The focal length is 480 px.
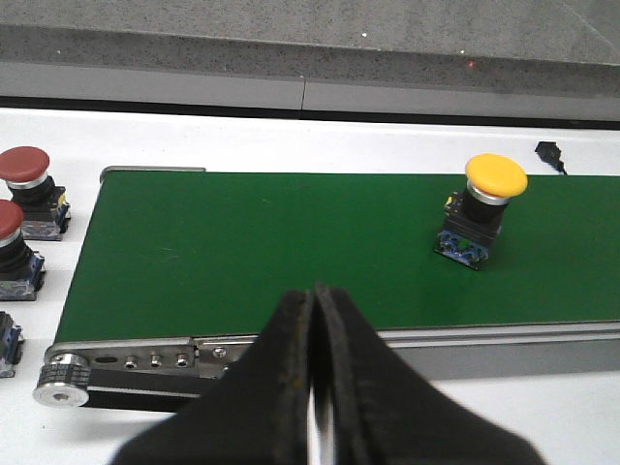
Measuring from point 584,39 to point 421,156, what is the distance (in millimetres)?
262

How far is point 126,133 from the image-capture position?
517 millimetres

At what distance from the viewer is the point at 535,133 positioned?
607mm

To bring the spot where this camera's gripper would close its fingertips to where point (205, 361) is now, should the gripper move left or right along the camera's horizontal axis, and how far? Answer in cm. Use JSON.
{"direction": "left", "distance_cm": 6.3}

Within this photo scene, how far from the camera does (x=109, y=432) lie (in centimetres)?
30.6

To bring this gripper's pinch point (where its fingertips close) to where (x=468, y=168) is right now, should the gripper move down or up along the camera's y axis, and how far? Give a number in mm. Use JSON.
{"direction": "up", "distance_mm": 63}

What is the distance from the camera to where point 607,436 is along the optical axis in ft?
1.11

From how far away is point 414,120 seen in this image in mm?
597

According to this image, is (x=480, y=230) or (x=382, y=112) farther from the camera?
(x=382, y=112)

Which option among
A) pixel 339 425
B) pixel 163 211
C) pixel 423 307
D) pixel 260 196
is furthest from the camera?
pixel 260 196

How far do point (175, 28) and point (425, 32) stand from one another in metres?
0.28

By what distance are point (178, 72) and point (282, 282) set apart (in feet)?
1.00

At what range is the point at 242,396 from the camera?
0.220 ft

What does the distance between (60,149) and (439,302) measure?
0.40 metres

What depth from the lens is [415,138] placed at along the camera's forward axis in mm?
575

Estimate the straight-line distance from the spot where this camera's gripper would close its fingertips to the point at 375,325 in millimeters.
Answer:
193

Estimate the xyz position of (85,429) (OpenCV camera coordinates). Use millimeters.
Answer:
(-142, 137, 305)

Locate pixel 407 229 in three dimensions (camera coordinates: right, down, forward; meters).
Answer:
(0.074, 0.013, 0.367)

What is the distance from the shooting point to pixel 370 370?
0.07m

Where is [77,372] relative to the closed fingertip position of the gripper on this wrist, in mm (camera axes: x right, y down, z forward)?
(-125, 52, 142)

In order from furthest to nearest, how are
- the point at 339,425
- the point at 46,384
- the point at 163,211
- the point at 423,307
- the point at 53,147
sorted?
1. the point at 53,147
2. the point at 163,211
3. the point at 423,307
4. the point at 46,384
5. the point at 339,425

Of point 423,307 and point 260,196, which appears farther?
point 260,196

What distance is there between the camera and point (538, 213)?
39.6 centimetres

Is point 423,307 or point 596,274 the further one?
point 596,274

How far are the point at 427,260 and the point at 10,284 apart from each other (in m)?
0.30

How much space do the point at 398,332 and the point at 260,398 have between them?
24.9cm

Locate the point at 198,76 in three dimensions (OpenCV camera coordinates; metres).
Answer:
(-0.123, -0.149, 0.522)
